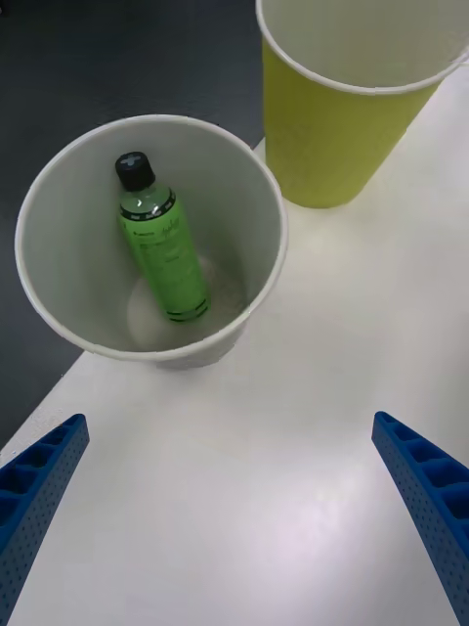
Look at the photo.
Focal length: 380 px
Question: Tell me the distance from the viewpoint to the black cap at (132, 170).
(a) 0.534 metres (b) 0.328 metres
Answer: b

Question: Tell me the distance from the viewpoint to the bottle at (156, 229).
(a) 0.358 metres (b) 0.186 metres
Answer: a

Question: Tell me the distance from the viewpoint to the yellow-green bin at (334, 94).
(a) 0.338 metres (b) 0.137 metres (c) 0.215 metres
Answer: a

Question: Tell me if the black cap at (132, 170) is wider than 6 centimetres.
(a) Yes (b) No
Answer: b

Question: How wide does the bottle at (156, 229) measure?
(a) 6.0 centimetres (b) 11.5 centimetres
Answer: a

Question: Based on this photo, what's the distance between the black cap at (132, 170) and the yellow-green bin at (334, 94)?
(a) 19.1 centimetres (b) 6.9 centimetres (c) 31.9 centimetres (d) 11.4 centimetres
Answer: a

